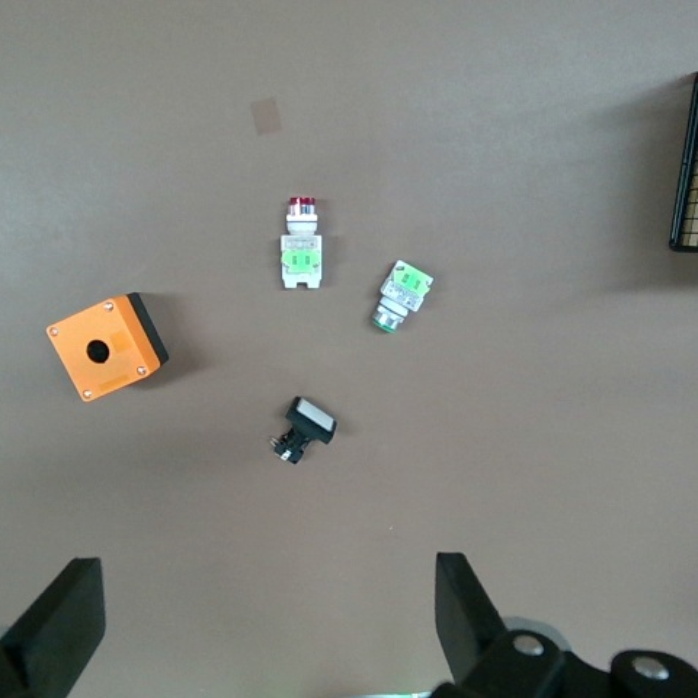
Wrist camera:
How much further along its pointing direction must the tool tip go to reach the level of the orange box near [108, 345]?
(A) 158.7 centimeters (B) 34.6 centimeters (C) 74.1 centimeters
(B)
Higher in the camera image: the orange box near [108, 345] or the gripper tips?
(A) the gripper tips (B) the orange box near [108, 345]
(B)
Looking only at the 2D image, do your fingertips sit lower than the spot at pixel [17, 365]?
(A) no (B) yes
(B)
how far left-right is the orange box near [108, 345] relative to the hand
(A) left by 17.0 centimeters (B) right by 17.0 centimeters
(A)
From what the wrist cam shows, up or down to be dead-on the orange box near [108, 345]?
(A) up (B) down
(A)
